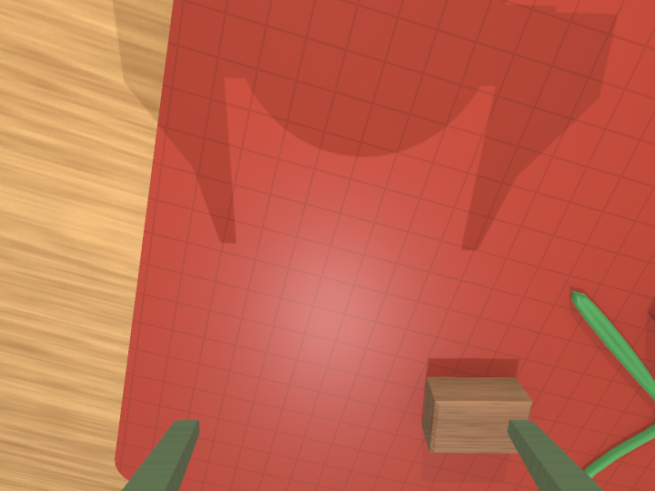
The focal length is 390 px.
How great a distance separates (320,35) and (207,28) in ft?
0.121

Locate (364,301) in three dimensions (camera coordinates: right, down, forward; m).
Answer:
(0.015, 0.023, 0.160)

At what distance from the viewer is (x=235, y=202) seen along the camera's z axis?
0.482 ft

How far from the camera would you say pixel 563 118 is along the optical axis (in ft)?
0.448

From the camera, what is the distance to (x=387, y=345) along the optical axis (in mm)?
167

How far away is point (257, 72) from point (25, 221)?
0.107 meters

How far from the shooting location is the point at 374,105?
135 mm

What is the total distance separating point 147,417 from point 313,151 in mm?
143

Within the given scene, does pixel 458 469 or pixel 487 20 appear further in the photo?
pixel 458 469

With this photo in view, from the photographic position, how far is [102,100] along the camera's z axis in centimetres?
13.6

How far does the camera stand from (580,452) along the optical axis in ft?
0.606

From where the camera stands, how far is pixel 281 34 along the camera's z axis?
129 mm

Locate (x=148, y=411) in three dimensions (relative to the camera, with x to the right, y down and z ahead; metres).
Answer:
(-0.082, 0.076, 0.179)

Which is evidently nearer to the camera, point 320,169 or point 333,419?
point 320,169

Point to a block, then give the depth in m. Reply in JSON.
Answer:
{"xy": [472, 414], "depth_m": 0.156}

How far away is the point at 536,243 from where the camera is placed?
0.496 feet

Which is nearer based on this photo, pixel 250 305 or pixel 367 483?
pixel 250 305

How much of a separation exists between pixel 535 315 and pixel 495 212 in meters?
0.049
